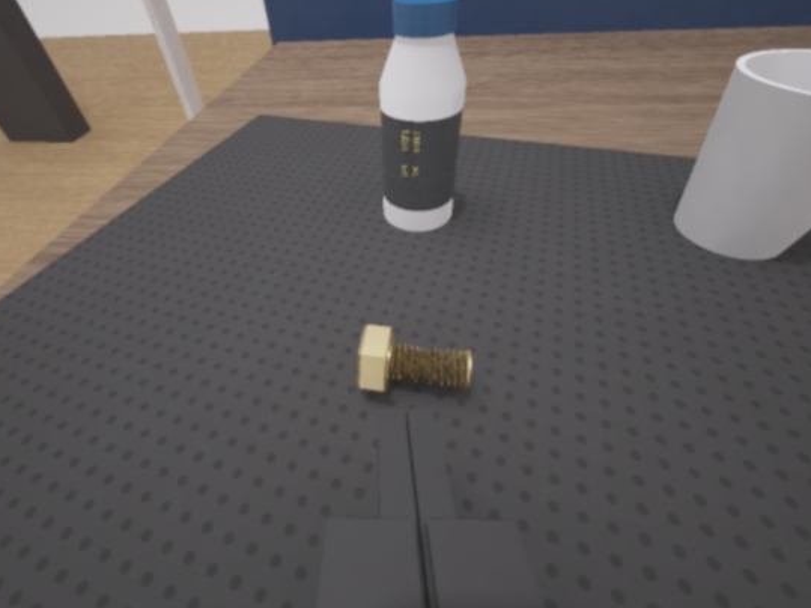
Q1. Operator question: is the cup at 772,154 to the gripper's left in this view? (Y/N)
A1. N

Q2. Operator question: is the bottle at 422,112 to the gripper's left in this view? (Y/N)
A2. N

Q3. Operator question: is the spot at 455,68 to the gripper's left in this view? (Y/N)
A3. N

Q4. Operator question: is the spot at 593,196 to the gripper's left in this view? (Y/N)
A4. N

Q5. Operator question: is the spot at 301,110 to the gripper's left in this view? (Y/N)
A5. Y

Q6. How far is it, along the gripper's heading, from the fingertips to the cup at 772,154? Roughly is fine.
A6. 0.08 meters

